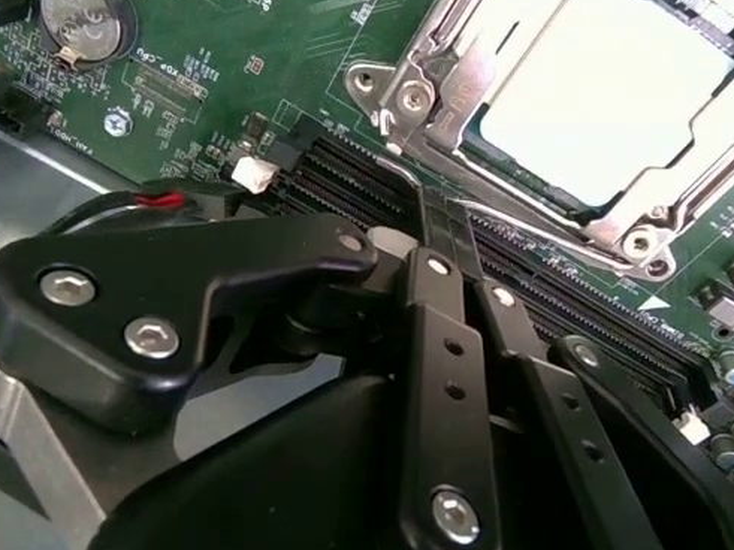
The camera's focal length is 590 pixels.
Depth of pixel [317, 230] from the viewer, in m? 0.112 metres
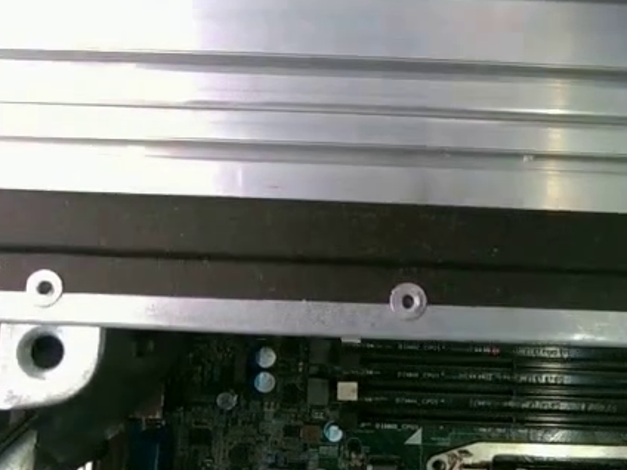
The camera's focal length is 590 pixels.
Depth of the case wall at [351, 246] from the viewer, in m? 0.079 metres
